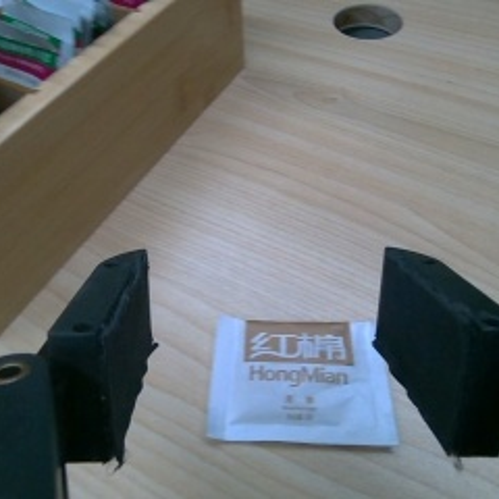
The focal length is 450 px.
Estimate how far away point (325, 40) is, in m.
0.322
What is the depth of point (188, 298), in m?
0.207
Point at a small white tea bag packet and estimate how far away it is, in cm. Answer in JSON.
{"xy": [302, 383], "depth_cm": 18.1}
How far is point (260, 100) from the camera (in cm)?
28.6
